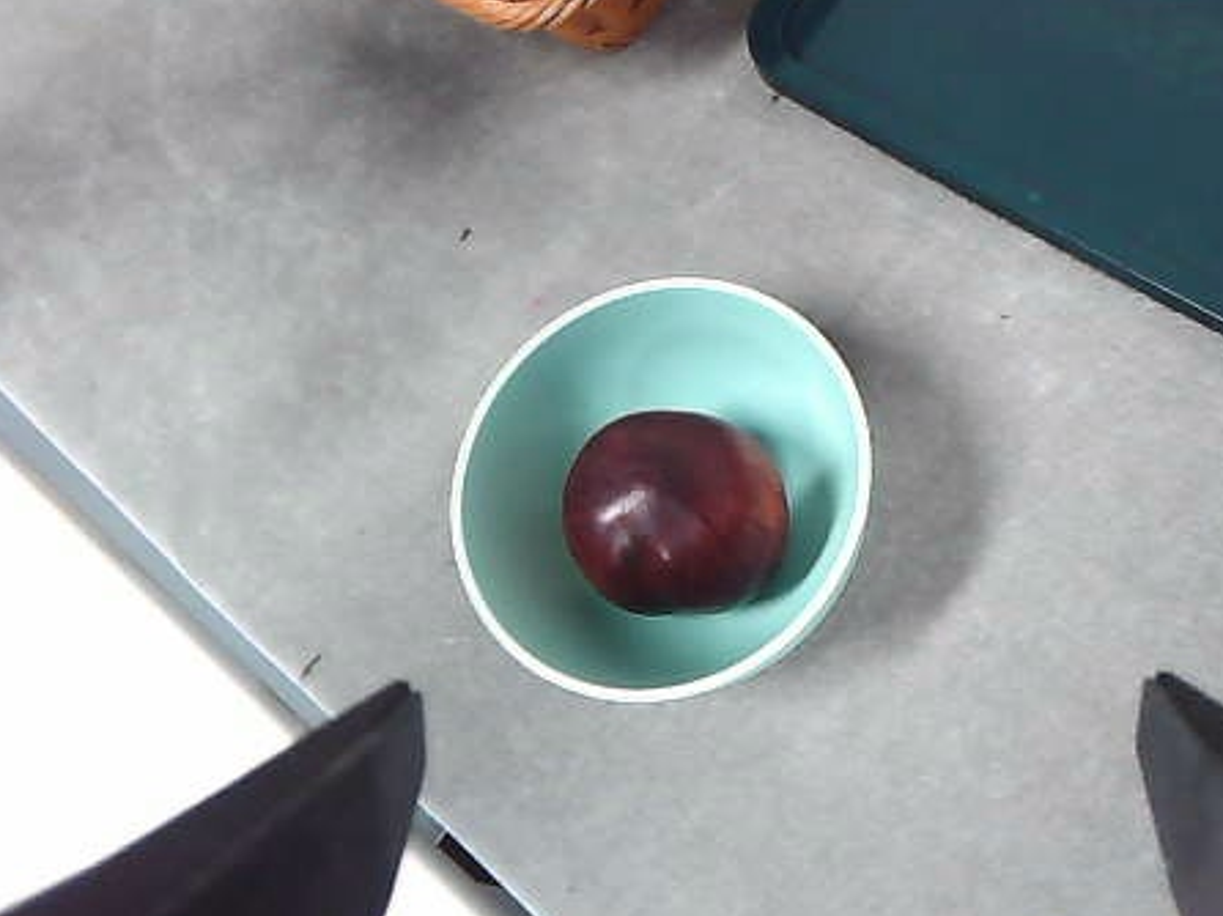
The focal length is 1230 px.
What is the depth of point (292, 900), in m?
0.095
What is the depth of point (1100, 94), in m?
0.398
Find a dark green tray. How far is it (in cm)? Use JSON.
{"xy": [1199, 72], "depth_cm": 39.1}
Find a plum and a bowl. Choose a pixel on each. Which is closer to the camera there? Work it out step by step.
Plum: at (673, 511), depth ≈ 32.7 cm
Bowl: at (708, 349), depth ≈ 37.6 cm
Depths: 32.7 < 37.6
Answer: plum
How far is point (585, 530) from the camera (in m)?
0.331
